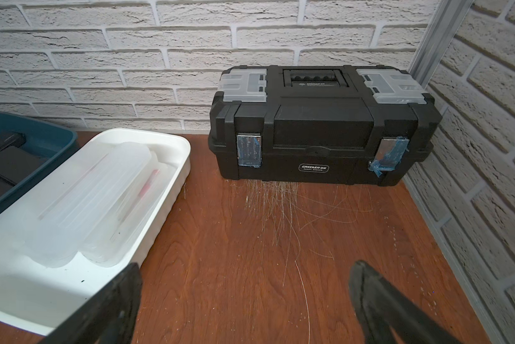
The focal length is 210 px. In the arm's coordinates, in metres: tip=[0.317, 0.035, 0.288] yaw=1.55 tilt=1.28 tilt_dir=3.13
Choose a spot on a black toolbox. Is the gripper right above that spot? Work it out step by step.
Black toolbox: pixel (321, 124)
Where the gripper would land: below the picture
Error right in the picture ≈ 0.123 m
Error up in the picture ≈ 0.260 m
Picture right, in the arm's axes = (cos(yaw), sin(yaw)) = (cos(1.55), sin(1.55)) = (0.021, 1.000)
Picture up, in the arm's axes = (-sin(yaw), cos(yaw)) = (-1.000, 0.021)
Move = error right * picture right + error up * picture up = 0.123 * (0.021, 1.000) + 0.260 * (-1.000, 0.021) = (-0.257, 0.128) m
Goal = tip + move = (0.317, 0.035) + (-0.257, 0.128) = (0.060, 0.163) m
Distance to move = sqrt((-0.257)^2 + 0.128^2) = 0.287 m
Lined up (within 0.02 m)? 0.287 >= 0.02, so no
